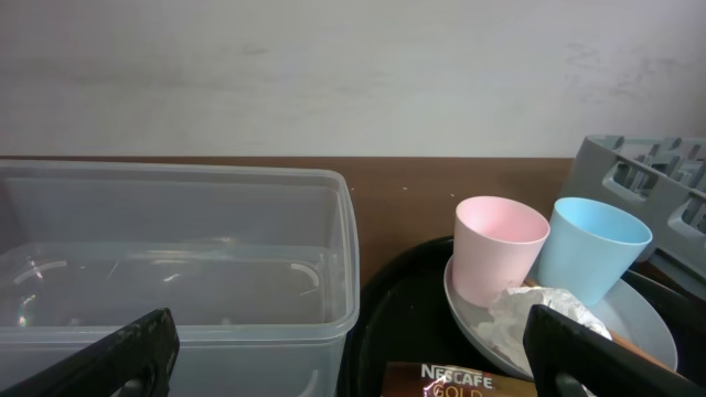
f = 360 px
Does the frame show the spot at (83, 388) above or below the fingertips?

below

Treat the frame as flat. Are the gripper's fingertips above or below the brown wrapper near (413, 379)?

above

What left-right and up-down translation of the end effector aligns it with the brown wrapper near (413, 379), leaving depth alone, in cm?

right: 4.3, down: 15.7

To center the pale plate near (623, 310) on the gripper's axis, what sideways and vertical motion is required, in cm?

right: 25.4, down: 16.8

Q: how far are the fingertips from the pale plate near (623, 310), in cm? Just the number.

35.5

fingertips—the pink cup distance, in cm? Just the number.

22.4

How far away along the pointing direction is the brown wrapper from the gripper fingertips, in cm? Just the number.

10.2

